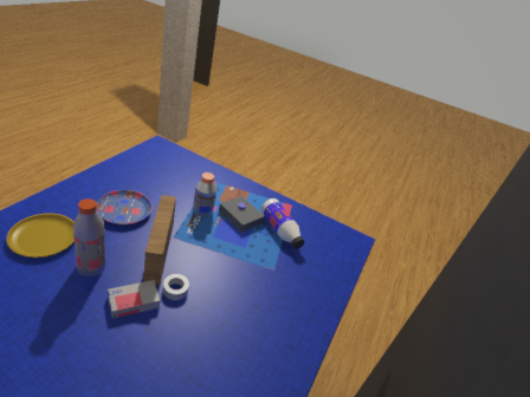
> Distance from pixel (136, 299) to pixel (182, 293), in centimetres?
8.9
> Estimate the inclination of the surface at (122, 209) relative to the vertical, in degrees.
90
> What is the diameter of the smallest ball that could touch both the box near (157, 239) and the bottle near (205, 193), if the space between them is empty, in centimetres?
7.1
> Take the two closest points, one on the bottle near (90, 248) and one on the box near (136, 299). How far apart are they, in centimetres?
5.9
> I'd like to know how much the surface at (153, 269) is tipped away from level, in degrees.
90
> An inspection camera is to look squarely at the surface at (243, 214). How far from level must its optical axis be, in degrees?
88
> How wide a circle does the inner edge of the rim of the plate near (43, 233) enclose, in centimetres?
12.7
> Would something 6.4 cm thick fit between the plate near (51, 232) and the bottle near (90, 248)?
nope
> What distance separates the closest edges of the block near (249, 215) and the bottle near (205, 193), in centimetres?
1.5
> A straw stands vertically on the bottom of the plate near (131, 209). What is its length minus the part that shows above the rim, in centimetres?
1.1
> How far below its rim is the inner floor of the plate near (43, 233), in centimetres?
1.0
